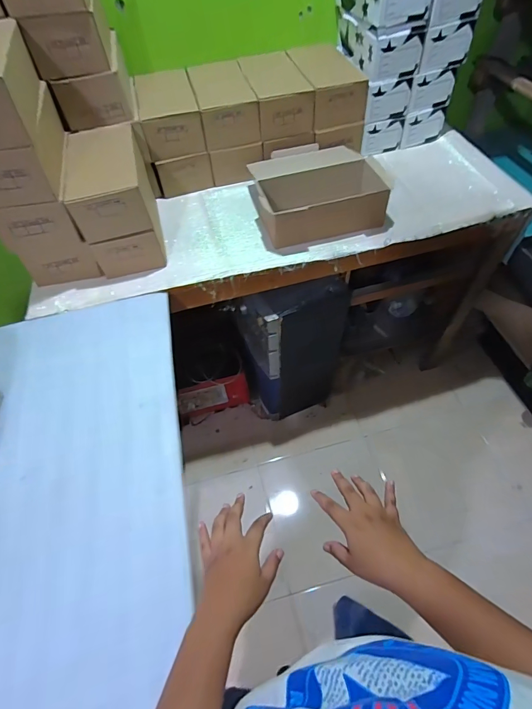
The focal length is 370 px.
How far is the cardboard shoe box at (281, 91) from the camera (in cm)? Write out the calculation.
Endpoints: (270, 53), (295, 136)
Actual size ≈ 22.9 cm
Size in the image = √((295 − 270)² + (136 − 53)²) = 87 px
Distance = focal length × actual size / size in the image = 370 × 22.9 / 87 = 97.4 cm
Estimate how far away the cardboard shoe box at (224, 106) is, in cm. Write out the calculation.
Endpoints: (215, 63), (237, 147)
Actual size ≈ 23.0 cm
Size in the image = √((237 − 215)² + (147 − 63)²) = 87 px
Distance = focal length × actual size / size in the image = 370 × 23.0 / 87 = 97.8 cm
